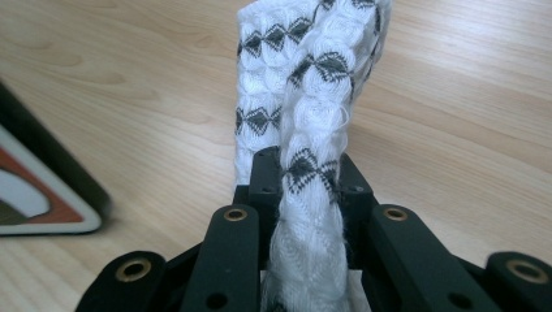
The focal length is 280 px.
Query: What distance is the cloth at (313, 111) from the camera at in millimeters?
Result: approx. 76 millimeters
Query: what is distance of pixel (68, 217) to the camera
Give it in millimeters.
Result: approx. 151 millimeters
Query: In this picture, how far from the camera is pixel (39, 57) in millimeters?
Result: approx. 240 millimeters
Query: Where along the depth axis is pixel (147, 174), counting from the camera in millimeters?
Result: approx. 179 millimeters
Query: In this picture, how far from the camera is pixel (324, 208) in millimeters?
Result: approx. 72 millimeters
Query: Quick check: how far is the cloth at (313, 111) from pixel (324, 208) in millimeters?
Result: approx. 26 millimeters
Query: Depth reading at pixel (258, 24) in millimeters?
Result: approx. 108 millimeters
